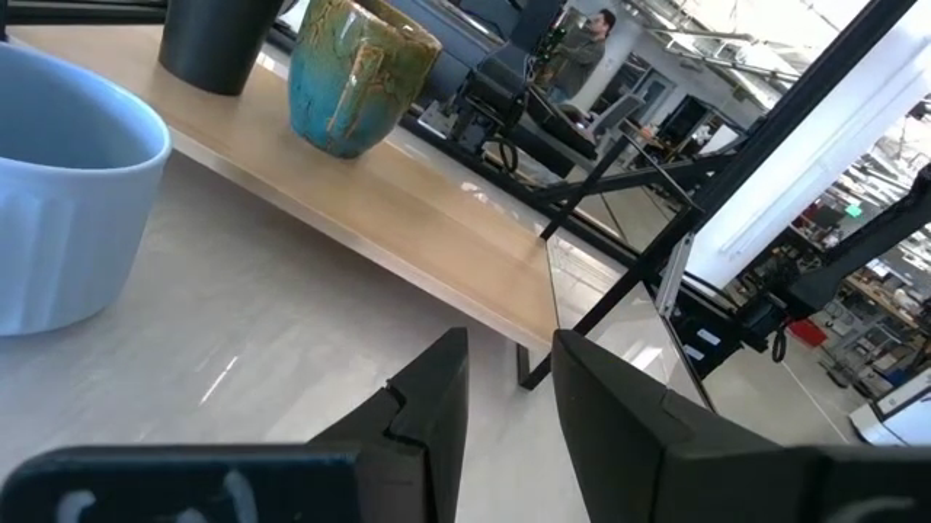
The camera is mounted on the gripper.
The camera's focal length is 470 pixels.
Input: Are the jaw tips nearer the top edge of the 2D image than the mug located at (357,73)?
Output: no
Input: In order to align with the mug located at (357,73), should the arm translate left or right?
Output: left
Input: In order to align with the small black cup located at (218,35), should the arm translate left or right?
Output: left
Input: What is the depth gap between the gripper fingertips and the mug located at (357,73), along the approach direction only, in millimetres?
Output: roughly 260mm
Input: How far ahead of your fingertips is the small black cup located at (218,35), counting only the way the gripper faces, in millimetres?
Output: roughly 279mm
